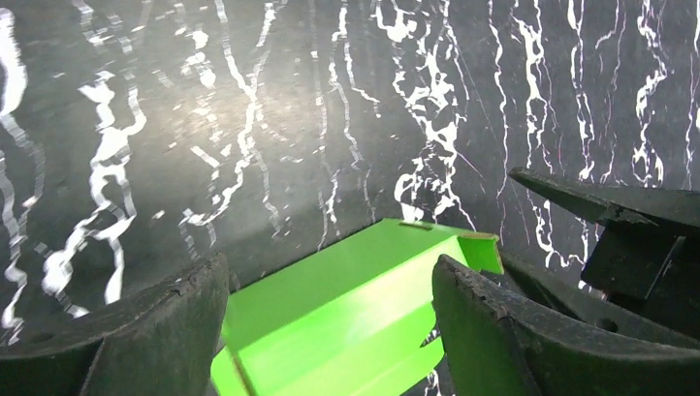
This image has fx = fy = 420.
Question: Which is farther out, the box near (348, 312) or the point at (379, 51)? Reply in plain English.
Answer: I'd go with the point at (379, 51).

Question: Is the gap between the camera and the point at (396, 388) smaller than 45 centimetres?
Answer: Yes.

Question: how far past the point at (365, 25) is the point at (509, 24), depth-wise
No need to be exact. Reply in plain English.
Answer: Estimated 6 centimetres.

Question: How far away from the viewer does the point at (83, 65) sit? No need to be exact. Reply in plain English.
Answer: Roughly 21 centimetres.

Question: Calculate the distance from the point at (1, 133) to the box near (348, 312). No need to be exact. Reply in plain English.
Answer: roughly 19 centimetres

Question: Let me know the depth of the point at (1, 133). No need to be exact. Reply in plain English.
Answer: Close to 20 centimetres.

